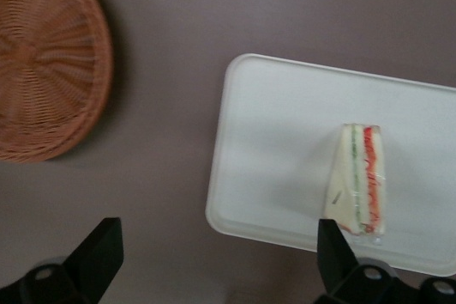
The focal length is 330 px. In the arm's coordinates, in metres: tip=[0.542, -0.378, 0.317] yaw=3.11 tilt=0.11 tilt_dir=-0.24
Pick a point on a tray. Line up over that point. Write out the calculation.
Tray: at (272, 146)
Where the gripper would land: (260, 121)
Offset right in the image ≈ 0.016 m
Offset up in the image ≈ -0.036 m
Image right, in the arm's axes = (cos(yaw), sin(yaw)) = (cos(3.11), sin(3.11)) = (-1.000, 0.032)
Image up, in the arm's axes = (-sin(yaw), cos(yaw)) = (-0.032, -1.000)
Move = offset right × image right + offset up × image up = 0.016 × (-1.000, 0.032) + (-0.036) × (-0.032, -1.000) = (-0.015, 0.037) m
Goal = tip + move = (0.542, -0.378) + (-0.015, 0.037) = (0.527, -0.341) m
Distance to move = √((-0.015)² + 0.037²) = 0.040 m
Lined up before moving (within 0.02 m)? 0.040 ≥ 0.02, so no
